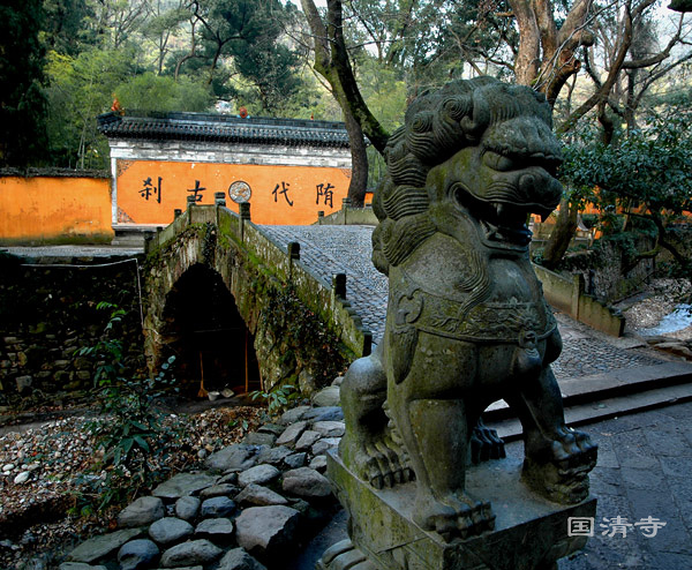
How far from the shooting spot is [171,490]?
416 cm

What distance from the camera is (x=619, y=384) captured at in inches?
216

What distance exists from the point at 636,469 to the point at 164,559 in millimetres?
3160

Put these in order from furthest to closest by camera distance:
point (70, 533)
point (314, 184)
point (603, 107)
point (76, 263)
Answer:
point (314, 184), point (76, 263), point (603, 107), point (70, 533)

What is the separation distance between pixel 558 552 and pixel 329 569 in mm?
1061

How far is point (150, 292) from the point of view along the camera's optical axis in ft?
49.0

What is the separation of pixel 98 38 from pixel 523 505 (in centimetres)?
2938

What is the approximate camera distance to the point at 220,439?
26.1 ft

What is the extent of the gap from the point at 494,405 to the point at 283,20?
72.7 feet

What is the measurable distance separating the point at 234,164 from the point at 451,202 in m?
18.6

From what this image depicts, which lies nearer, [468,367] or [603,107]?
[468,367]

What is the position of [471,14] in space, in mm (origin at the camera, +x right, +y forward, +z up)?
(3778, 17484, 8165)

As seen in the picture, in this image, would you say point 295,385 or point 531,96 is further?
point 295,385

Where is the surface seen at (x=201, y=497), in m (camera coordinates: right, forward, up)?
(-0.99, 3.96, -1.45)

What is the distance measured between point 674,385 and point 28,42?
59.7ft

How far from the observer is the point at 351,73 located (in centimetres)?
1188

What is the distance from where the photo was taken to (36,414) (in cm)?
1396

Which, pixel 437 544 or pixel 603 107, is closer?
pixel 437 544

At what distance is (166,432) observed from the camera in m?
5.64

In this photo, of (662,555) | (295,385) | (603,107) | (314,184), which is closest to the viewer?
(662,555)

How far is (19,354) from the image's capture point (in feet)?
47.3

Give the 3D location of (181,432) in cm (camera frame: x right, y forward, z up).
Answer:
(-169, 596, -151)

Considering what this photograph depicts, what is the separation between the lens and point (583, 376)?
5941 millimetres
